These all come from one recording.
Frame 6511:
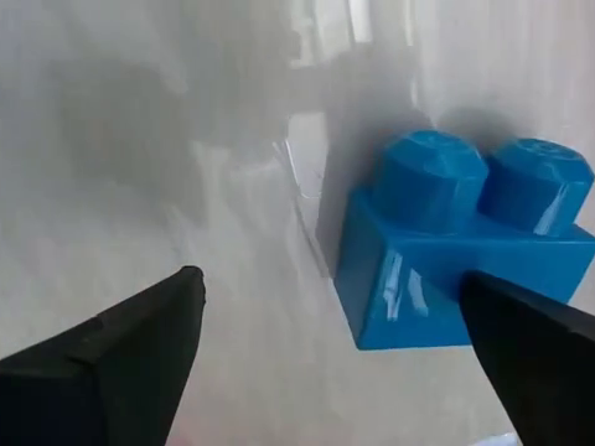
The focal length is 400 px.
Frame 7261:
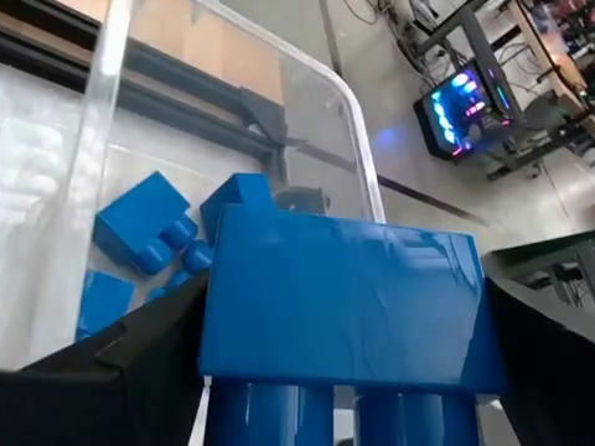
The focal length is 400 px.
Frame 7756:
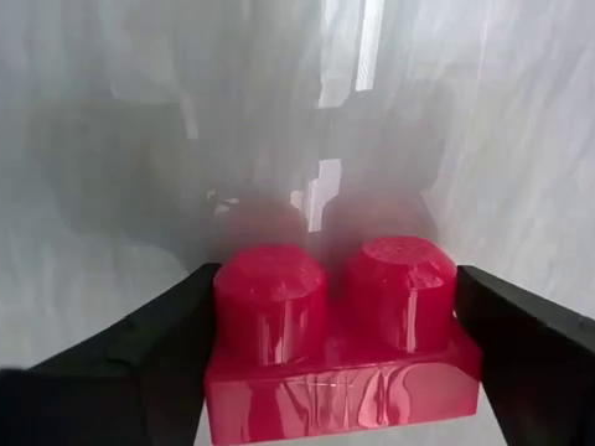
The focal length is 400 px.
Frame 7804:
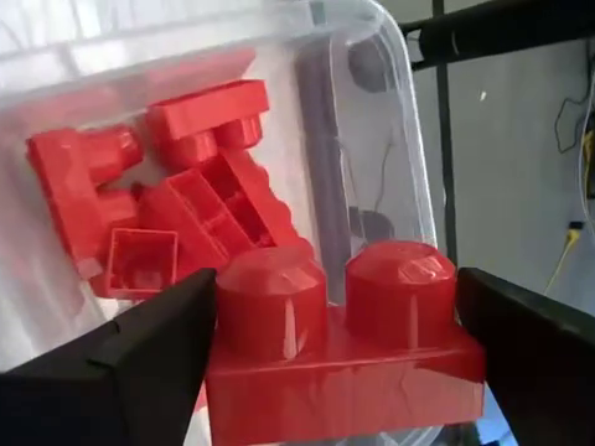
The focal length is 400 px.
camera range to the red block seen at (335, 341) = 93 mm.
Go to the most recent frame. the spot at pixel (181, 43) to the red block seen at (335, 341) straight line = 256 mm.
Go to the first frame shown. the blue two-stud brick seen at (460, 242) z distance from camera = 106 mm.
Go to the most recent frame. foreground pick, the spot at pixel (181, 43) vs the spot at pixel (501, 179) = The spot at pixel (181, 43).
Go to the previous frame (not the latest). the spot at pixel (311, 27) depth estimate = 86 mm.
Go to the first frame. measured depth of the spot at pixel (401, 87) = 114 mm.
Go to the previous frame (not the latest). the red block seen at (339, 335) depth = 90 mm.
